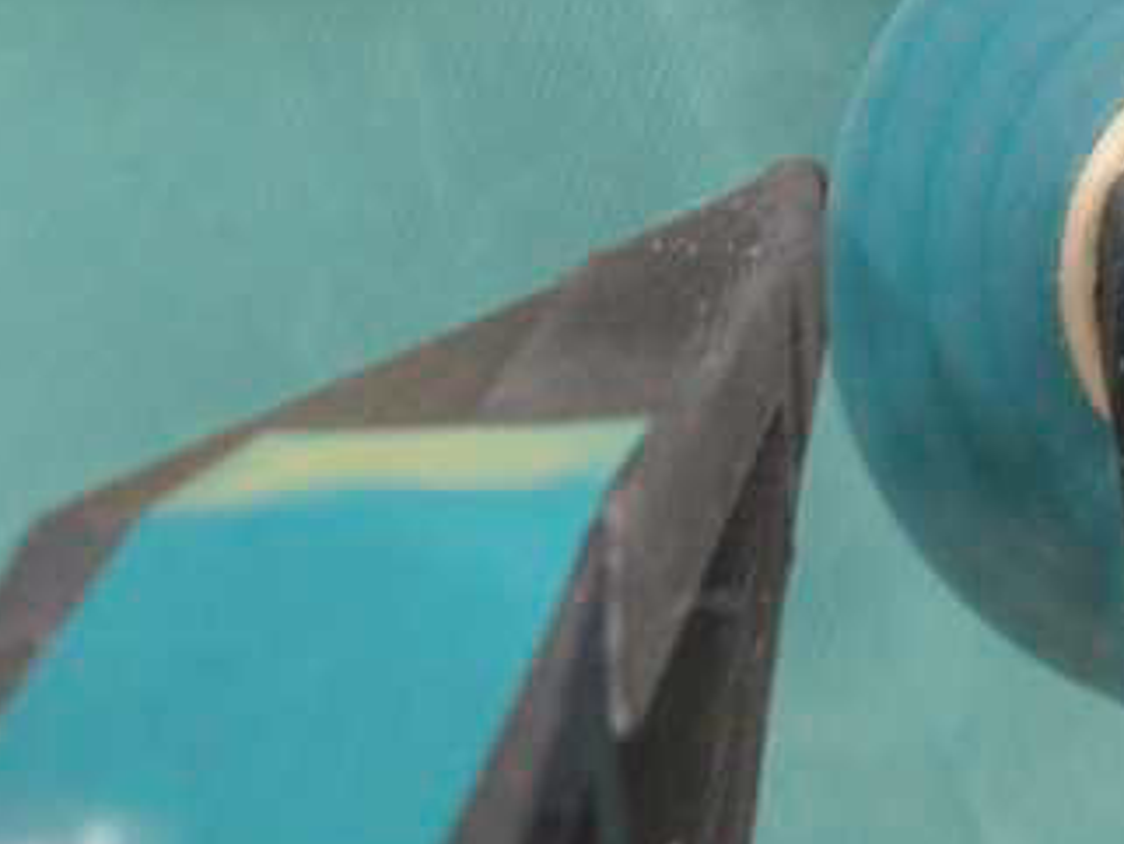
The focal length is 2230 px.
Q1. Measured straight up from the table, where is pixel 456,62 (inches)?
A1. It's 0.0in up.

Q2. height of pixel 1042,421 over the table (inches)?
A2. It's 3.0in up.

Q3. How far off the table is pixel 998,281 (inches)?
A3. Its height is 3.0in.

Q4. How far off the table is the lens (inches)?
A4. The camera is at 9.1in.

